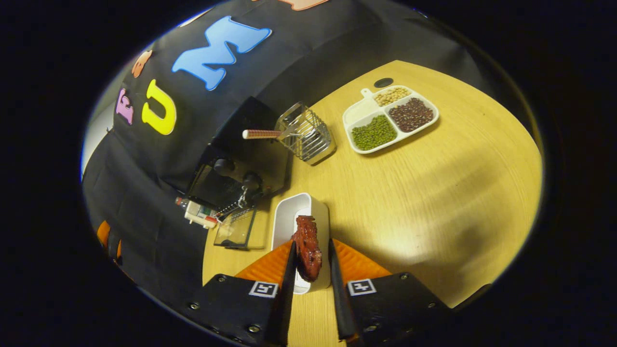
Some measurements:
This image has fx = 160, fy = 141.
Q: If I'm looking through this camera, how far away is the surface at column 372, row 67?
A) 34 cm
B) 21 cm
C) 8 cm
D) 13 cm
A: A
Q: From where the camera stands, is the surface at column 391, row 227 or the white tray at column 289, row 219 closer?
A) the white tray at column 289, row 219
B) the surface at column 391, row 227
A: B
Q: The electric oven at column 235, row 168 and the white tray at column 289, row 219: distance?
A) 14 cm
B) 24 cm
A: A
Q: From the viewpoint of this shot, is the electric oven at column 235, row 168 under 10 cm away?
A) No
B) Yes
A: A
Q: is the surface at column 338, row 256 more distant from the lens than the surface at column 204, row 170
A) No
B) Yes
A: A
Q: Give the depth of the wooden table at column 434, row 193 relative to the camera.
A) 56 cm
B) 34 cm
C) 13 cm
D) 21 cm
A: C
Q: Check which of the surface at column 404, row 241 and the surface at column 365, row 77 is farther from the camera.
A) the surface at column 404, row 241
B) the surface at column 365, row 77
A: B
